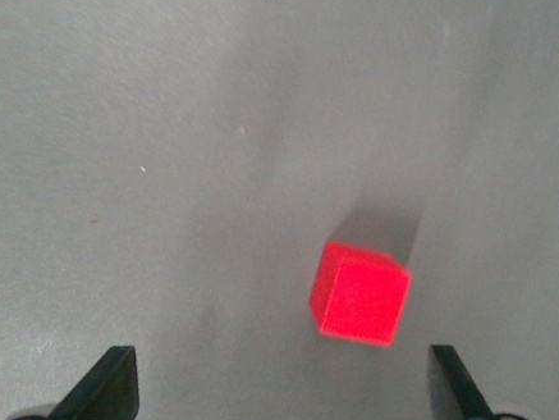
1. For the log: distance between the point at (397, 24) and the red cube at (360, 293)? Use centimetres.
12.6 cm
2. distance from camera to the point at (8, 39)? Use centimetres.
21.0 cm
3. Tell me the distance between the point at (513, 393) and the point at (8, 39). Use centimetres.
30.3 cm
